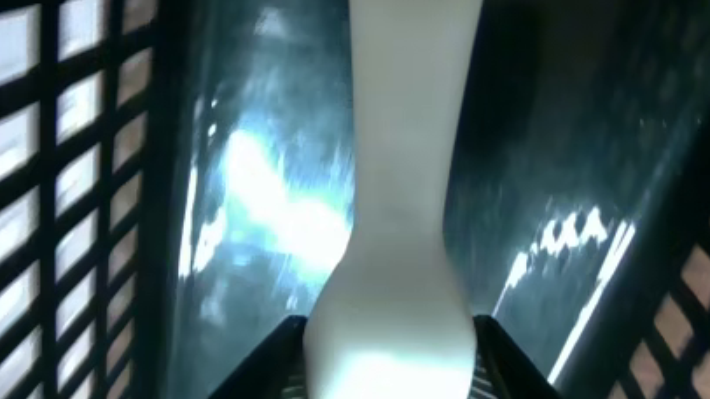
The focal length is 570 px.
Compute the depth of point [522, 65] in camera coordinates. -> The depth is 0.114 metres.
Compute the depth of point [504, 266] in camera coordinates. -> The depth is 0.137 metres.
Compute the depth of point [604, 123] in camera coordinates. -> The depth is 0.118 metres.
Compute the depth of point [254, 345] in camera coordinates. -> The depth is 0.155 metres.
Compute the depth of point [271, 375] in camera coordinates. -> The depth is 0.079 metres.
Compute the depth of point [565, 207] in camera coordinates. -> The depth is 0.128 metres.
